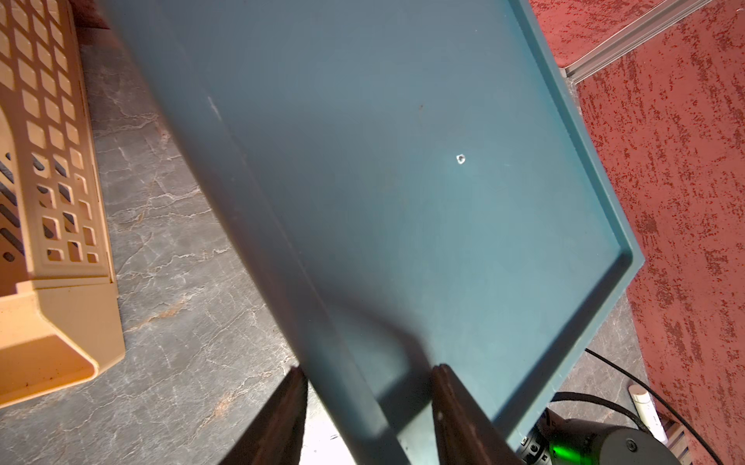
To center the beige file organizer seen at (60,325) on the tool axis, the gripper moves 0.195 m left and 0.036 m down.
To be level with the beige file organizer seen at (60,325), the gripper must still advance 0.059 m.
